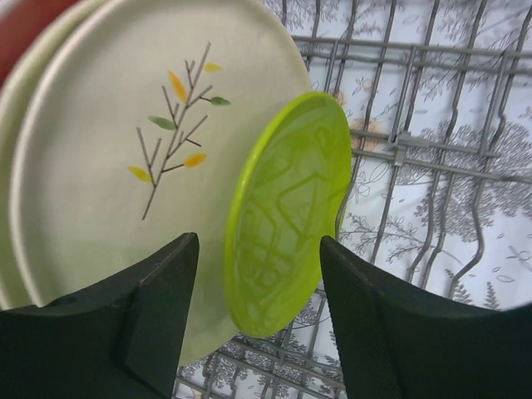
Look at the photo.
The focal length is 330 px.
Should a planner that only sees the left half of the picture be able to grasp the leaf-painted plate @ (152, 107)? yes
Compared with the right side of the image, does the left side show more or less of the leaf-painted plate @ (152, 107)? more
